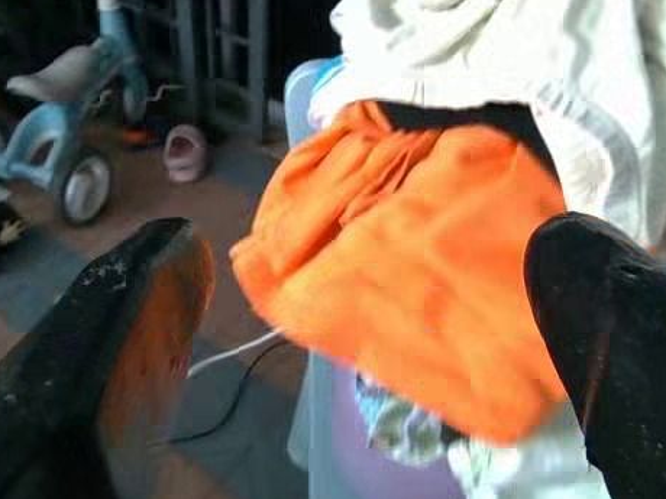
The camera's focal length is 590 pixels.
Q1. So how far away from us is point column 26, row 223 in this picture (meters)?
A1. ~1.164 m

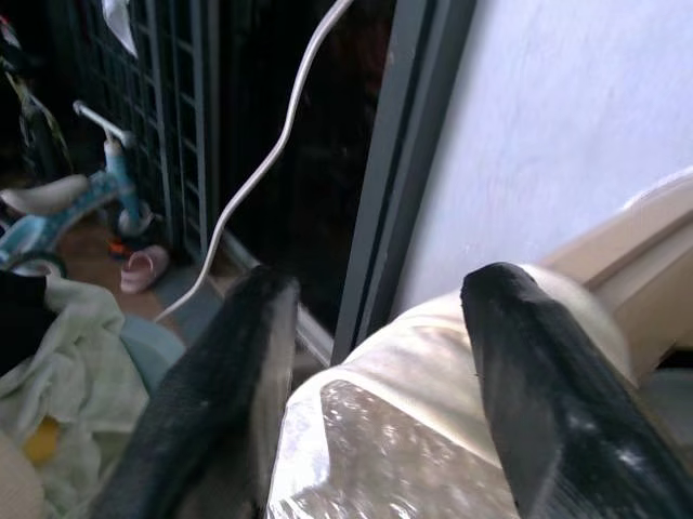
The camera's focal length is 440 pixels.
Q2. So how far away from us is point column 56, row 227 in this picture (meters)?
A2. ~1.283 m

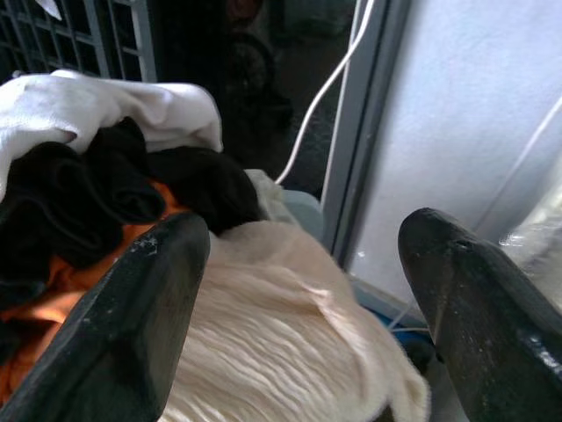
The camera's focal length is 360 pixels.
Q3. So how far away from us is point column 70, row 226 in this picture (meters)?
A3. ~0.129 m

